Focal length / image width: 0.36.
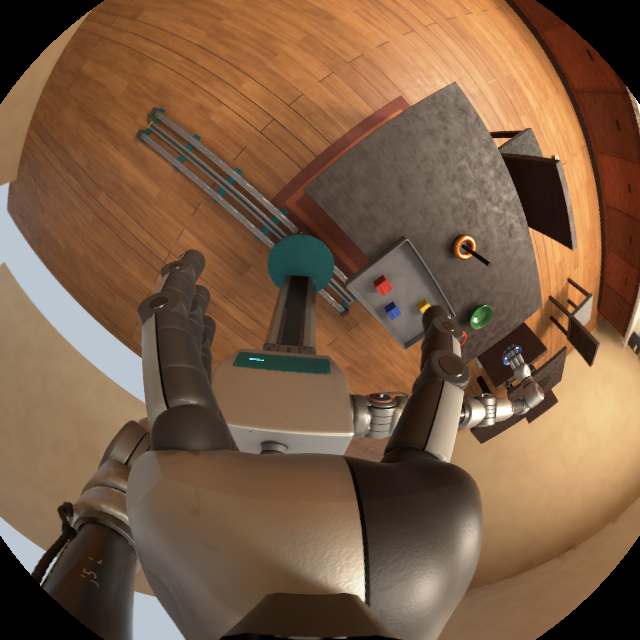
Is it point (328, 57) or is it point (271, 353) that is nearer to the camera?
point (271, 353)

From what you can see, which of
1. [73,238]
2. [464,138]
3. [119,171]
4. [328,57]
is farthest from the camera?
[73,238]

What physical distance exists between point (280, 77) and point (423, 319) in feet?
5.77

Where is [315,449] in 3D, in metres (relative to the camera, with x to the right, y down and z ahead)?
(-0.011, 0.312, 0.500)

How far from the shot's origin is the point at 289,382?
1.829ft

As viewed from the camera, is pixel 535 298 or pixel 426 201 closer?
pixel 426 201

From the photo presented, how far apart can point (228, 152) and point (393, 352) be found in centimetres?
226.1

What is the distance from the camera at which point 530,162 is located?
0.57 m

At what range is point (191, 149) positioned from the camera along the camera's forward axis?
44.75 inches

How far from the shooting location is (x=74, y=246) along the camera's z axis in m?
1.41

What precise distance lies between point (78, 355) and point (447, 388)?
468.1 centimetres

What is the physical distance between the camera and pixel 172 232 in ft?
4.93

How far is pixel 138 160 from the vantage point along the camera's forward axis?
1.11 meters

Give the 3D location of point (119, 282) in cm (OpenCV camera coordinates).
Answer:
(-203.6, -38.1, 172.2)

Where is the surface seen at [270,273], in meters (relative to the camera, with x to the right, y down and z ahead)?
(-0.325, -0.306, 1.485)

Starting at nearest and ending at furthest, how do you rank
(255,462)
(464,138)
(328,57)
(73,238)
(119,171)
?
(255,462)
(464,138)
(328,57)
(119,171)
(73,238)

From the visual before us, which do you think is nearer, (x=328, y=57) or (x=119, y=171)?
(x=328, y=57)

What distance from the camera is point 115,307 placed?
1.89m

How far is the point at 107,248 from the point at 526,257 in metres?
3.23

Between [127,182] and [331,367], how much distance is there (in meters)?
2.11

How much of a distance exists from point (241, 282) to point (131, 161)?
1459mm

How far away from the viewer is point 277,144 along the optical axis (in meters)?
1.19

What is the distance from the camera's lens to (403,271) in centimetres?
93.8
